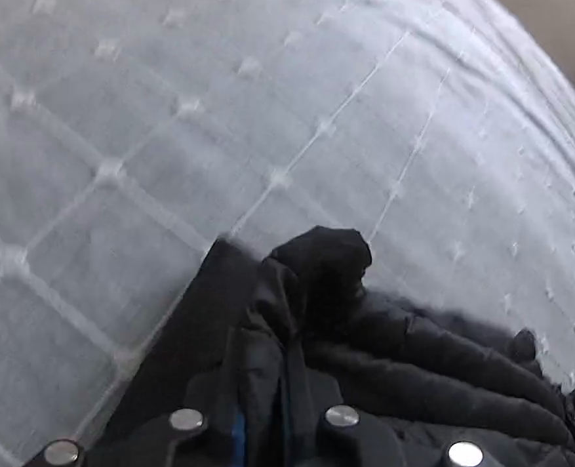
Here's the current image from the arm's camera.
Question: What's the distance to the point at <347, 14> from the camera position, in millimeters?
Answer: It's about 399 millimeters away.

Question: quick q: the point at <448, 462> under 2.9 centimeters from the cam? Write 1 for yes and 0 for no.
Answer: 0

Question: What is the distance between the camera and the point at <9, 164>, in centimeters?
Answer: It's roughly 16.7 centimeters from the lens.

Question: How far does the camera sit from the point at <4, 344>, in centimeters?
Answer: It's about 13.6 centimeters away.

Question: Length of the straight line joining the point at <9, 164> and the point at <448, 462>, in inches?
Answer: Around 8.5 inches, point to point.

